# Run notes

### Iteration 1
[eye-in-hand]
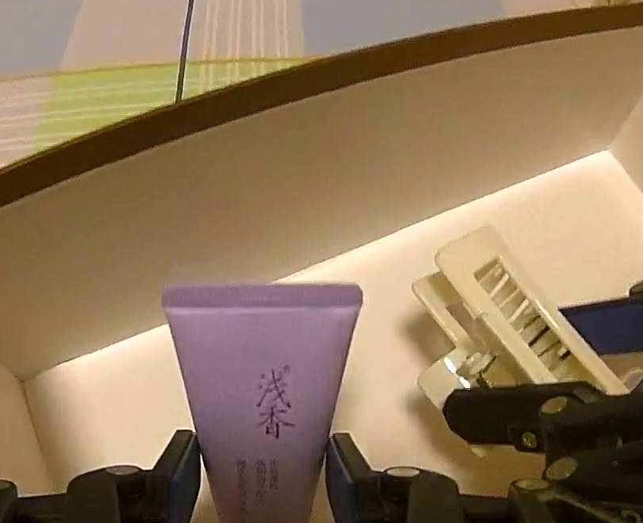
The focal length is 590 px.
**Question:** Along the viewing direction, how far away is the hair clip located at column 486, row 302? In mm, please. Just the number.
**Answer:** 193

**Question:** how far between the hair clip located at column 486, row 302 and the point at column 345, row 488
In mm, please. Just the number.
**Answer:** 103


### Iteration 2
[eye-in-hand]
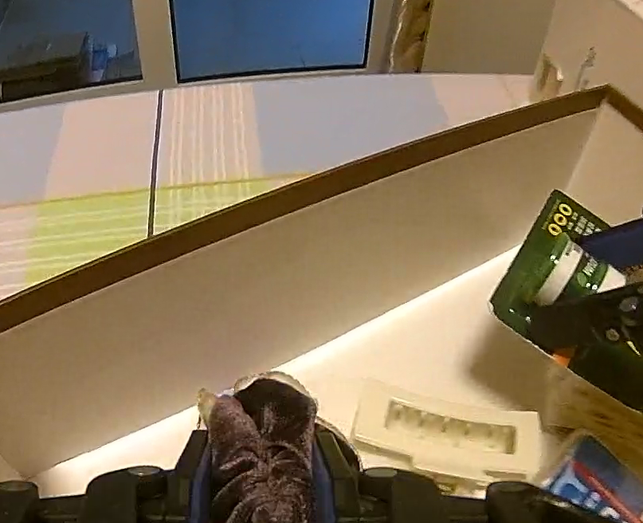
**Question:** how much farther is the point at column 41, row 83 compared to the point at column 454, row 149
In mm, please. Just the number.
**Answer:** 1350

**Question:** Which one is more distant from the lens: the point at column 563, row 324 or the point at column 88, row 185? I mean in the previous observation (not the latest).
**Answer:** point at column 563, row 324

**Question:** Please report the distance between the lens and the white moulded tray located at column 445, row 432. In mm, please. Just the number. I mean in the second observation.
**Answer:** 251

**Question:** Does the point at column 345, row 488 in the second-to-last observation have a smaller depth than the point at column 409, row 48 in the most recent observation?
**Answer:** Yes

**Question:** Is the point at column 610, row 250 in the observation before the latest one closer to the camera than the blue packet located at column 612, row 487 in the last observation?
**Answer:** No

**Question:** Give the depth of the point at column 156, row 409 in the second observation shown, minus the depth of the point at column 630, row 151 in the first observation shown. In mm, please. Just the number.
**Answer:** -52

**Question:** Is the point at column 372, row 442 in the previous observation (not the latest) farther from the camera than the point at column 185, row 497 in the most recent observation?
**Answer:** Yes

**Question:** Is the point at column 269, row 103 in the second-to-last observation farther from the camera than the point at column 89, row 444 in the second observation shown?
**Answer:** No

